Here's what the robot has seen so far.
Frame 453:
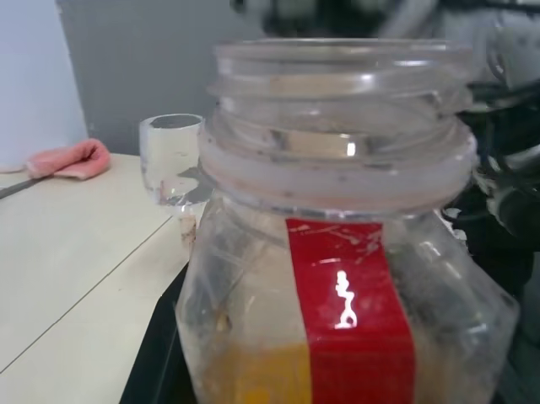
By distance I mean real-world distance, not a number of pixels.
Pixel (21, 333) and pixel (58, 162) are 17.2 inches apart.
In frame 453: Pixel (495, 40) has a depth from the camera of 7.8 inches.
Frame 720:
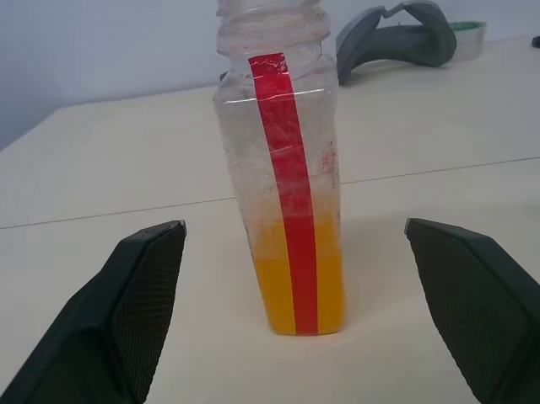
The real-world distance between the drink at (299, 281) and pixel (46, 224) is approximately 11.2 inches.
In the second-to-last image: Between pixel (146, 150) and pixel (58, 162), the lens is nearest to pixel (146, 150).
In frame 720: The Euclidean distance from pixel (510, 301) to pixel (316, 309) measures 4.6 inches.
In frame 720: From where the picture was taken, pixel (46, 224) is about 12.7 inches away.
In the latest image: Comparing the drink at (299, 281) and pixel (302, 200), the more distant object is the drink at (299, 281).
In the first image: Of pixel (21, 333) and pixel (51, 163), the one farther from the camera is pixel (51, 163).
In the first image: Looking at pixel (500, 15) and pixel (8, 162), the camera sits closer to pixel (500, 15).
